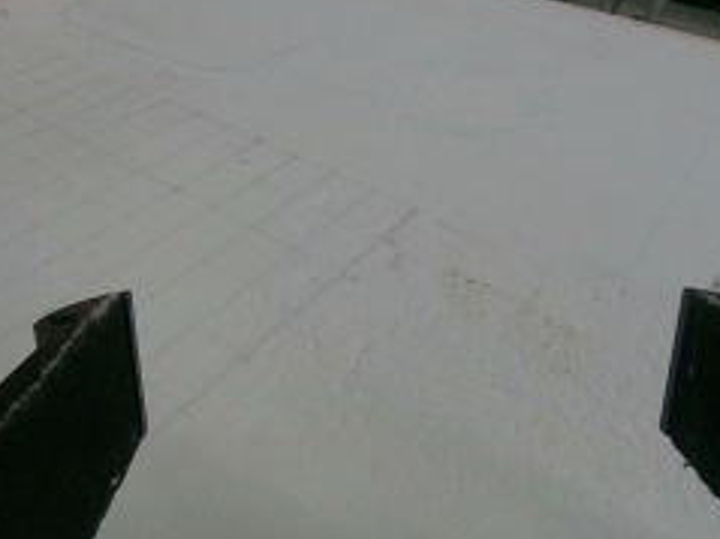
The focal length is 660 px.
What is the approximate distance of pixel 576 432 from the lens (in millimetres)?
173

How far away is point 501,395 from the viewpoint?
181 mm

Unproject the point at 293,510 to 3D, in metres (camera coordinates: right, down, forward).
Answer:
(-0.016, 0.056, 0.150)

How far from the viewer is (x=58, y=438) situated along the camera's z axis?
0.241 feet

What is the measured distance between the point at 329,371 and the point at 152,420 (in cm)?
4.9

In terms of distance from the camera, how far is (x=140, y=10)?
392mm

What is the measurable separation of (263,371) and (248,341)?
1.3cm

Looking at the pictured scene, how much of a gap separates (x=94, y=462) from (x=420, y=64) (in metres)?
0.31

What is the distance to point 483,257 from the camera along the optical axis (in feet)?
0.75

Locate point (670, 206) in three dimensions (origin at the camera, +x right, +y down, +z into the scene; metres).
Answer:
(0.121, -0.024, 0.261)

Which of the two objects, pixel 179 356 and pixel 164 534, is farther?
pixel 179 356

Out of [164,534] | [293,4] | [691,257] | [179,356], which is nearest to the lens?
[164,534]

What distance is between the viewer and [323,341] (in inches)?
7.55

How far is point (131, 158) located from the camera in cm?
26.5

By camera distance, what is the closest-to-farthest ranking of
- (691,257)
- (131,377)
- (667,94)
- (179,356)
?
(131,377)
(179,356)
(691,257)
(667,94)

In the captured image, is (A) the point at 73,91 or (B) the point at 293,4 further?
(B) the point at 293,4

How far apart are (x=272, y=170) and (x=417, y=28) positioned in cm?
17.8

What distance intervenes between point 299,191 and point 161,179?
54 millimetres

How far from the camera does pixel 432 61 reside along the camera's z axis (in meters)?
0.36

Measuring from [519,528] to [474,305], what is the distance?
0.248 feet

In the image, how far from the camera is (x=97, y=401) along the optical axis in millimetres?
85

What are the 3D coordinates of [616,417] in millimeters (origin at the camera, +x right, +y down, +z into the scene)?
(69, 40, 177)

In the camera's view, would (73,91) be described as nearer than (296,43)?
Yes
